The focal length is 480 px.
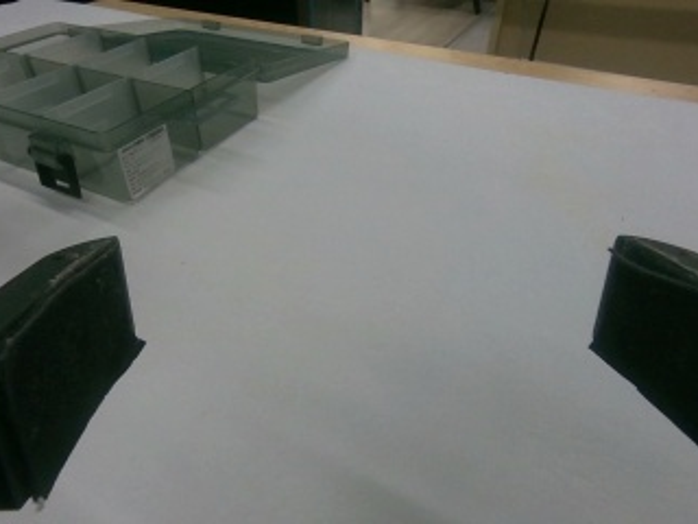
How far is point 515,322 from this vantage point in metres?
0.19

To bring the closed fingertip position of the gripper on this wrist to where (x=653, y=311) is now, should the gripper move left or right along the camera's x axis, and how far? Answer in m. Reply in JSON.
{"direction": "right", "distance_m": 0.044}

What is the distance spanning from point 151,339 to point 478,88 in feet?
1.01

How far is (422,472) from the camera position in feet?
0.47

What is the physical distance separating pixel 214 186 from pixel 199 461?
0.16m

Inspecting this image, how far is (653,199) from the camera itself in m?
0.26

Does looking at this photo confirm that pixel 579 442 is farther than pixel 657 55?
No

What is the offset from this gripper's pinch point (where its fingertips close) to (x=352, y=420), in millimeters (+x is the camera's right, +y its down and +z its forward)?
(-3, 46, 45)

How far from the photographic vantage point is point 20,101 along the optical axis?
26.8 cm

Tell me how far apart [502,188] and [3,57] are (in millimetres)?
344

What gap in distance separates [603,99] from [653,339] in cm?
33.7

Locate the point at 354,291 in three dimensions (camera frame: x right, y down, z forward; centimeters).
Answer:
(0.2, 1.3, 20.4)

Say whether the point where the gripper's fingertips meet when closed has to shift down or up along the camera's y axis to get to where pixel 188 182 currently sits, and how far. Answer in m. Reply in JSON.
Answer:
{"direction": "up", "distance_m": 0.052}

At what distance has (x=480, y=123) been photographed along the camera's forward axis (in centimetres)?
32.6

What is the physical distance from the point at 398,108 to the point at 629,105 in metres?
0.17

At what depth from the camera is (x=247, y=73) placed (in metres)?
0.30

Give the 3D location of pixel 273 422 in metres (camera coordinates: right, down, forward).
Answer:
(-0.025, 0.053, 0.157)

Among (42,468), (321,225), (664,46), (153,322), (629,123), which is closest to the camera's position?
(42,468)

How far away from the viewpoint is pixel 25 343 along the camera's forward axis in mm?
58

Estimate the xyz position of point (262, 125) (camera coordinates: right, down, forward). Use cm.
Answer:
(-6.0, -9.4, 32.4)

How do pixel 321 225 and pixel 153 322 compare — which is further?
pixel 321 225

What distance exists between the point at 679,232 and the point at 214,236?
0.23 meters

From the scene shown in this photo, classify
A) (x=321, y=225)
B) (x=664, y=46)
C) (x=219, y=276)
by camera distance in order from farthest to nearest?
(x=664, y=46) > (x=321, y=225) > (x=219, y=276)

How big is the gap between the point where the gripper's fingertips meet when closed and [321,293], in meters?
0.09

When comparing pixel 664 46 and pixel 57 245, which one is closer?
pixel 57 245

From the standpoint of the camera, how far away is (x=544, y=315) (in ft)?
0.64

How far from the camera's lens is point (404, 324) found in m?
0.19
